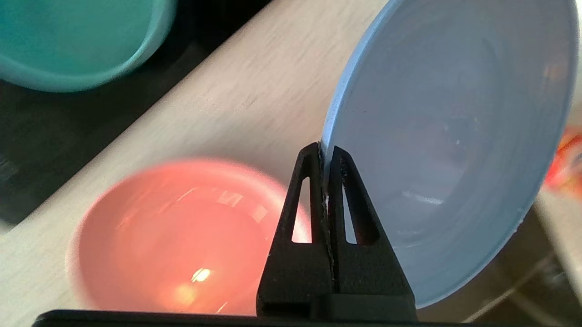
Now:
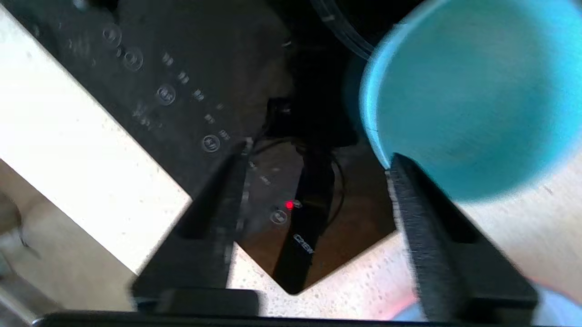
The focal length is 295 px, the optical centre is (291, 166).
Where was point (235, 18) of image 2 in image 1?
out of view
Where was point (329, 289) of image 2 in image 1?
[57, 230]
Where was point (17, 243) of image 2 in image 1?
out of view
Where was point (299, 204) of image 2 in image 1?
out of view
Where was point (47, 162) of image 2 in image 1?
out of view
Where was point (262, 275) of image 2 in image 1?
out of view
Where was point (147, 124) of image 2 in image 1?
out of view
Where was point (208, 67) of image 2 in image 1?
out of view
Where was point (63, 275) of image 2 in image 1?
out of view
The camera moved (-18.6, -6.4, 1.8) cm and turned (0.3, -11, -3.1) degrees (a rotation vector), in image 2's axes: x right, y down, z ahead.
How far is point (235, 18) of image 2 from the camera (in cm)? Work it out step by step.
Same point in image 1: out of view, so can't triangulate
Depth by eye ≈ 19.0 cm
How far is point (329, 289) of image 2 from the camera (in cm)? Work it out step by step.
Same point in image 1: (57, 230)
Lens distortion: small
Without the rotation = (57, 230) rotated by (-0.3, 11, 3.1) degrees = (135, 214)
Parallax in x = 135 - 329 = -194 px
Pixels from centre = 135 - 291 = -156 px
Depth = (focal length × move right - pixels from centre × move ahead) / parallax = (295 × (-18.6) - (-156) × 1.8) / (-194) = (-5487 - (-280.8)) / (-194) = -5206.2 / (-194) = 26.8 cm
